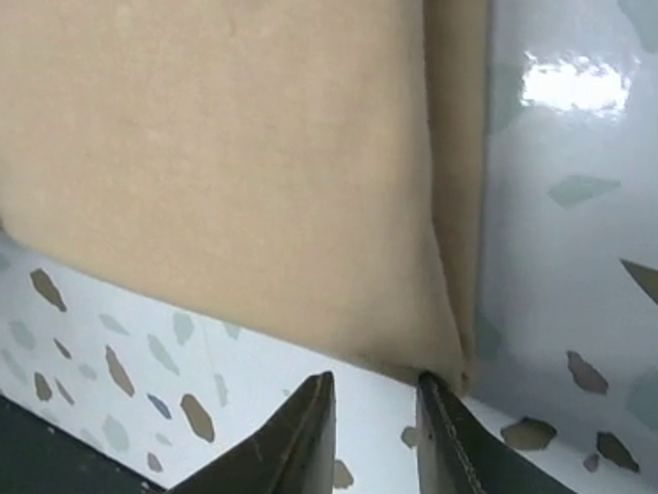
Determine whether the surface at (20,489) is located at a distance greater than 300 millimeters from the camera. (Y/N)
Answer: Y
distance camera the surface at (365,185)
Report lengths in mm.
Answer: Looks like 132 millimeters.
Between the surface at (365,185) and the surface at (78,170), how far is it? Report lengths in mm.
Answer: My estimate is 92 millimeters.
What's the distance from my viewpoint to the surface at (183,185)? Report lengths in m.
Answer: About 0.165 meters from the camera.
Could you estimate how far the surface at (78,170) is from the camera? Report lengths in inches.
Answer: 7.4 inches or so.
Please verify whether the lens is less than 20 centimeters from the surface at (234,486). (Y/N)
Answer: Y
